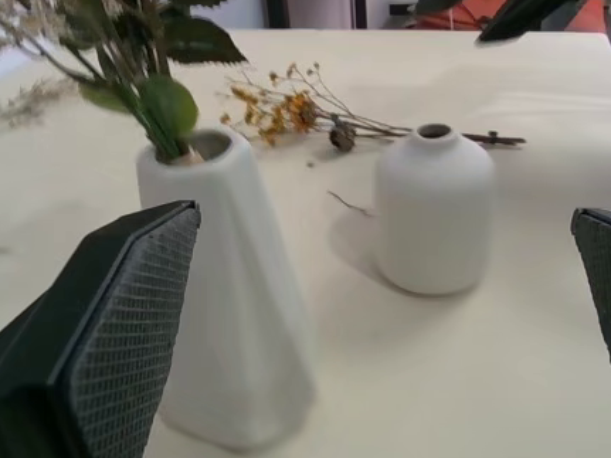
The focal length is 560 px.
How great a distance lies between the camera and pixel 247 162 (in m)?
0.220

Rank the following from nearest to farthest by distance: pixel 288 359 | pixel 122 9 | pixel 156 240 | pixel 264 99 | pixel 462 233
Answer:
1. pixel 156 240
2. pixel 122 9
3. pixel 288 359
4. pixel 462 233
5. pixel 264 99

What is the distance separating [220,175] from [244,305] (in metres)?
0.054

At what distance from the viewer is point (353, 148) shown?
1.696 feet

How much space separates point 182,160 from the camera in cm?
22.1

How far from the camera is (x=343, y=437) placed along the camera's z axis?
0.275m

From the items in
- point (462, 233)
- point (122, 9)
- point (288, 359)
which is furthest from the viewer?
point (462, 233)

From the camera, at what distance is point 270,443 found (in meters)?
0.276

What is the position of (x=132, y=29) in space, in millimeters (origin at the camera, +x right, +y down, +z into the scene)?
(-60, -70, 195)

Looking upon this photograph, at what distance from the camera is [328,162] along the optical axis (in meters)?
0.500

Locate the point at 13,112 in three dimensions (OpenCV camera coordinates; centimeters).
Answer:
(-35.8, -14.4, 70.1)

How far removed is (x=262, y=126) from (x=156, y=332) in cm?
50.4

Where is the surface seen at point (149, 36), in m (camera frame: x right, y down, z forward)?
(-0.055, -0.068, 0.197)

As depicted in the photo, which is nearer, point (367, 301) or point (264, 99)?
point (367, 301)

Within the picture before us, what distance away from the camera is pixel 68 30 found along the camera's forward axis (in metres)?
0.182

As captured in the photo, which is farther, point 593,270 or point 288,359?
point 288,359

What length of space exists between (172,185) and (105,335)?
151 millimetres

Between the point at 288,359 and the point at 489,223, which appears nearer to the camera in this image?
the point at 288,359

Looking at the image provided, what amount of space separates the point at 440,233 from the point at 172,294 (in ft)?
0.805

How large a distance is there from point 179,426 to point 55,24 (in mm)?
194

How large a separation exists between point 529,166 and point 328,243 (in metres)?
0.190

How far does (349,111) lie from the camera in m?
0.579

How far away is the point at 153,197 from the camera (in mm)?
221
